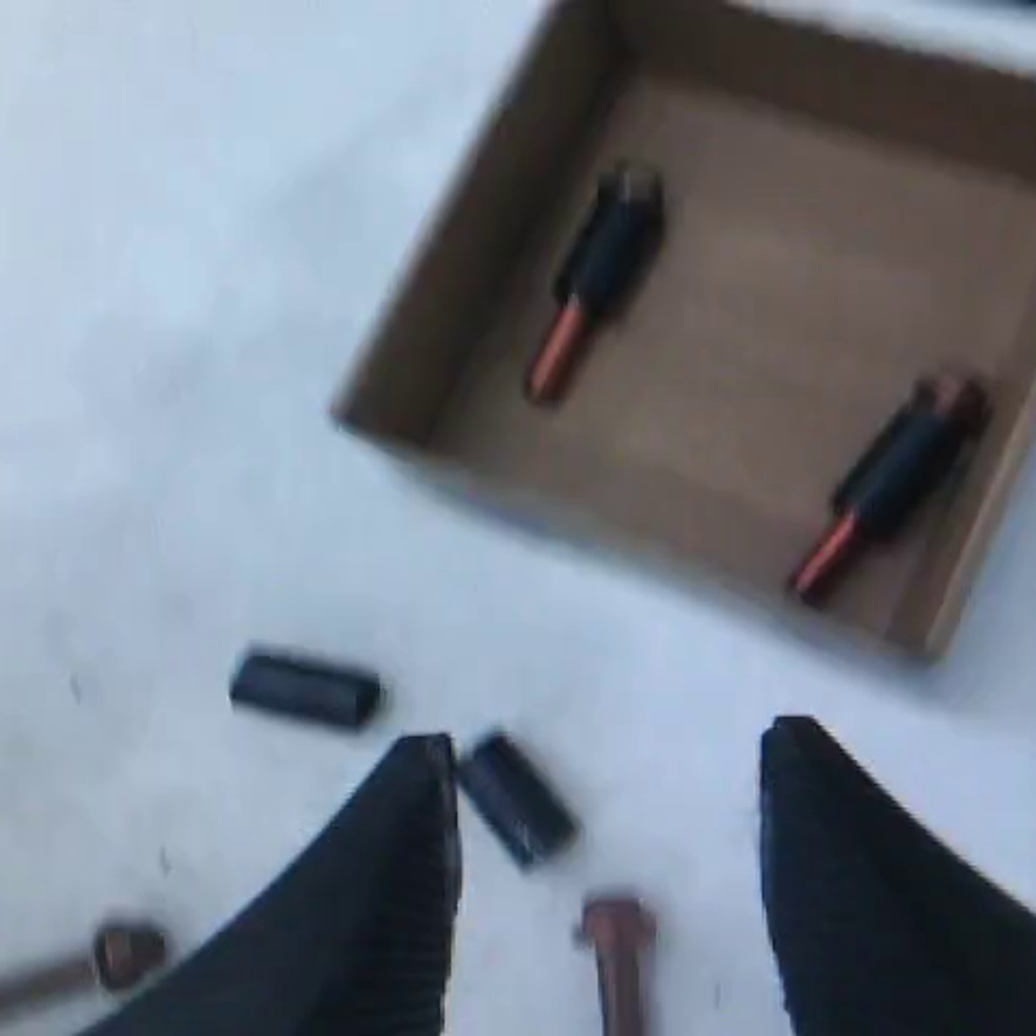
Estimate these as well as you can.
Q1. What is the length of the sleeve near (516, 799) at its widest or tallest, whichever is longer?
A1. Roughly 2.9 cm

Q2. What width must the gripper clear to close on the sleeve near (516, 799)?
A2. Roughly 1.7 cm

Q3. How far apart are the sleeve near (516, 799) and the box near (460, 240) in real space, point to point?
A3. Roughly 13.1 cm

